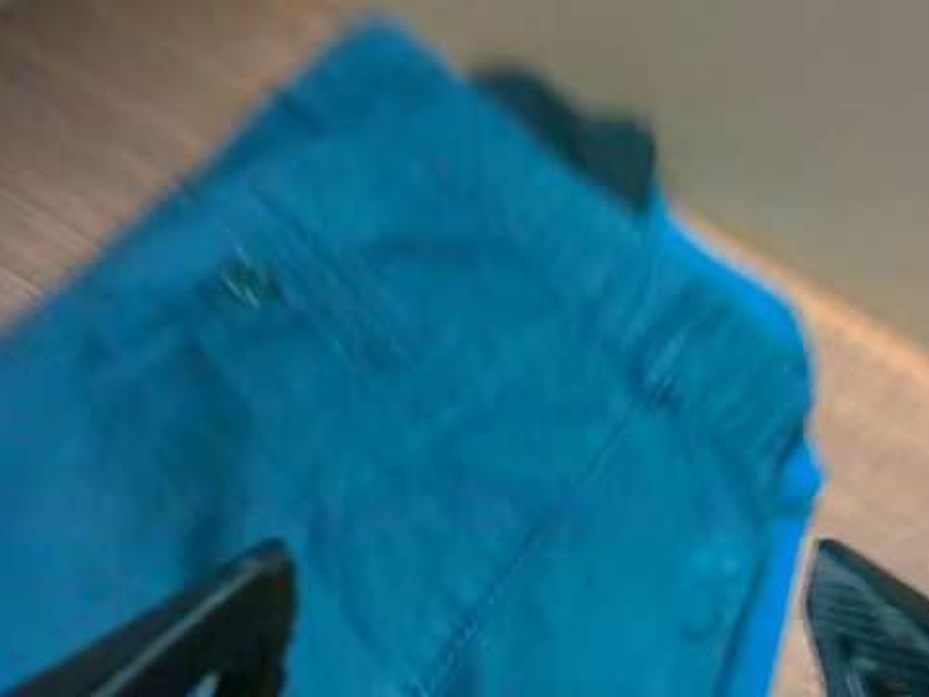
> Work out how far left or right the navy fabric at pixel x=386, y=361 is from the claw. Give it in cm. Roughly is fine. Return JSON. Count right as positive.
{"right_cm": -6}
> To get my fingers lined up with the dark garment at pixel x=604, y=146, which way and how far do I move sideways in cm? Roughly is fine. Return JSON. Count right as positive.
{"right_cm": 2}
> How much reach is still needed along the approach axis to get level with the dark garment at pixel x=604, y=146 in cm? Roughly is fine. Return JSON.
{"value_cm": 22}
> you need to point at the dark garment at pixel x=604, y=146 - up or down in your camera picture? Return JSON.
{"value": "up"}
